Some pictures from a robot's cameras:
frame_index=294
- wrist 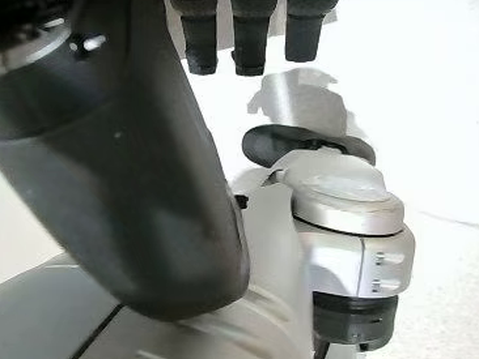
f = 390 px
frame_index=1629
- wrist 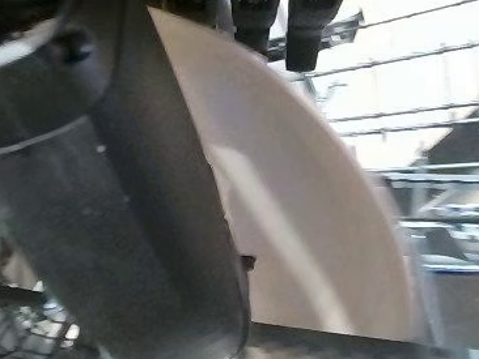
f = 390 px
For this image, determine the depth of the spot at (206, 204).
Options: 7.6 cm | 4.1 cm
7.6 cm
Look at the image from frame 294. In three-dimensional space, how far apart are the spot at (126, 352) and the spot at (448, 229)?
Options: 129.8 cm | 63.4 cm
63.4 cm
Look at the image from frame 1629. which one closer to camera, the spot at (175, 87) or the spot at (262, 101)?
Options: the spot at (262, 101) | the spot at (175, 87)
the spot at (175, 87)
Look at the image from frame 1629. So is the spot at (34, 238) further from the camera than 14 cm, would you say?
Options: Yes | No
No
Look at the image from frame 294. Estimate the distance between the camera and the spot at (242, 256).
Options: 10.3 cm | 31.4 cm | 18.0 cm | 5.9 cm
10.3 cm
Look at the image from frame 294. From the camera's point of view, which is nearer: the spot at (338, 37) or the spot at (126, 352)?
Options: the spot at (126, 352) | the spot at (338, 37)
the spot at (126, 352)
